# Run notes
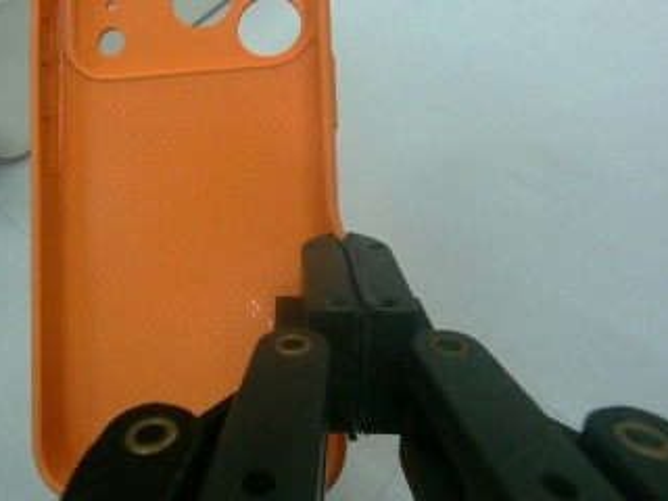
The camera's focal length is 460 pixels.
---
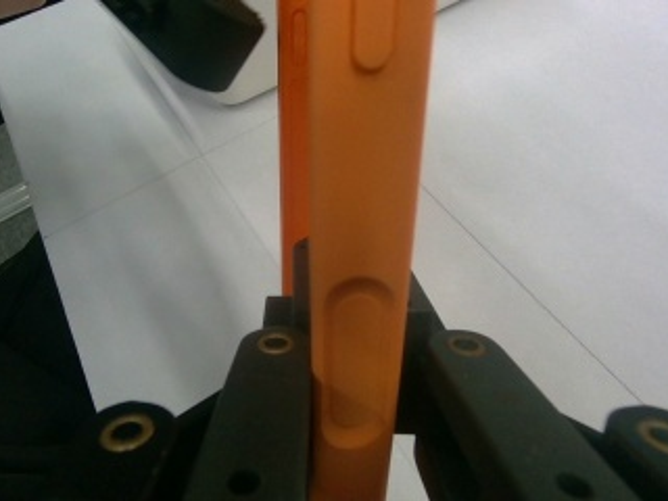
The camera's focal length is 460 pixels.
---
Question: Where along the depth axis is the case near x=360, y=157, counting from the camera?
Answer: roughly 5.5 cm

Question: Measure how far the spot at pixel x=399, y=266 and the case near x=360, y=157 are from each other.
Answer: roughly 1.6 cm

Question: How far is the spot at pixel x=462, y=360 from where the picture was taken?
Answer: roughly 7.2 cm

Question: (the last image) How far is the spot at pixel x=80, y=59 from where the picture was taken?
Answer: roughly 34.5 cm

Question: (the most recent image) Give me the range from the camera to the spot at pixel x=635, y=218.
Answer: roughly 23.8 cm

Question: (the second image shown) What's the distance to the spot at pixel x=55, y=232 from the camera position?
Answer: roughly 26.0 cm

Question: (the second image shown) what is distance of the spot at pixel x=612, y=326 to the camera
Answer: roughly 21.0 cm

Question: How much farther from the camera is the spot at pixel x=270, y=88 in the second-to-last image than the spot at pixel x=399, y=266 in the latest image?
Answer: 8.1 cm

